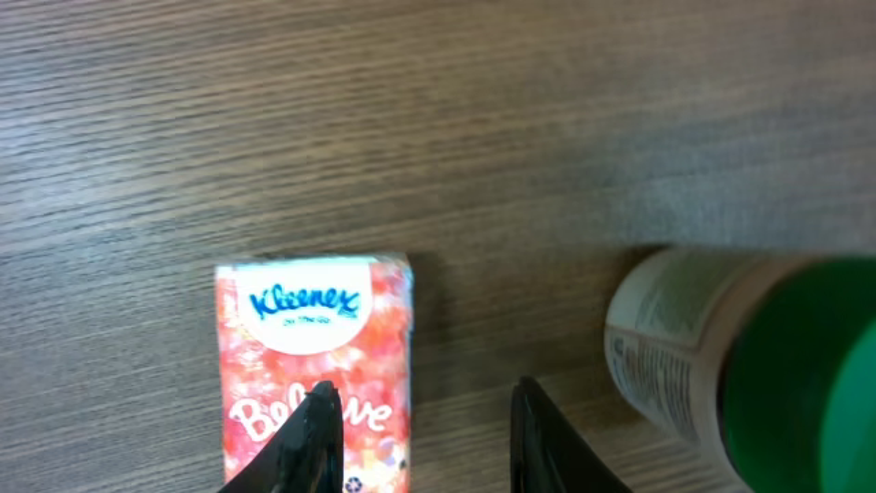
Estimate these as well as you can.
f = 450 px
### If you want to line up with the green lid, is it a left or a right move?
Right

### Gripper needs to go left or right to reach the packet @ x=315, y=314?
Left

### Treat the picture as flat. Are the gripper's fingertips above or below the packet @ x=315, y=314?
Below

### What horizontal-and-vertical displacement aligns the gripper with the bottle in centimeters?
7.2 centimetres right and 0.9 centimetres up

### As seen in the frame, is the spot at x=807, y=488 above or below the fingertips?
Below

